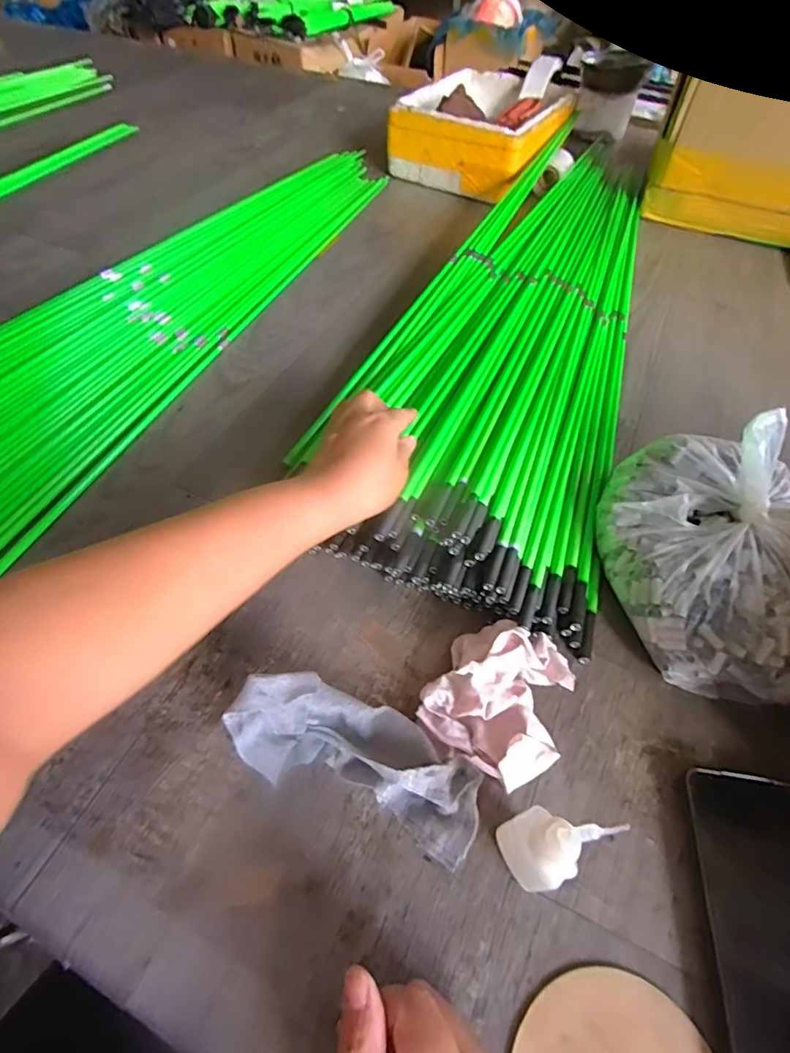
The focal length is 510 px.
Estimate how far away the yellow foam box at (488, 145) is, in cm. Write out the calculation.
Edges: (389, 109), (574, 109)
True span ≈ 31.4 cm
Apparent span = 574 - 389 = 185 px
Depth = focal length × true span / apparent span = 510 × 31.4 / 185 = 86.6 cm
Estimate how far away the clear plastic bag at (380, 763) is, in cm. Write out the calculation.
Edges: (229, 707), (478, 827)
True span ≈ 16.6 cm
Apparent span = √((478 - 229)² + (827 - 707)²) = 276 px
Depth = focal length × true span / apparent span = 510 × 16.6 / 276 = 30.7 cm
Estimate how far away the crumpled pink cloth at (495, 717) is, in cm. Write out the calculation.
Edges: (442, 674), (557, 761)
True span ≈ 9.5 cm
Apparent span = √((557 - 442)² + (761 - 674)²) = 144 px
Depth = focal length × true span / apparent span = 510 × 9.5 / 144 = 33.6 cm
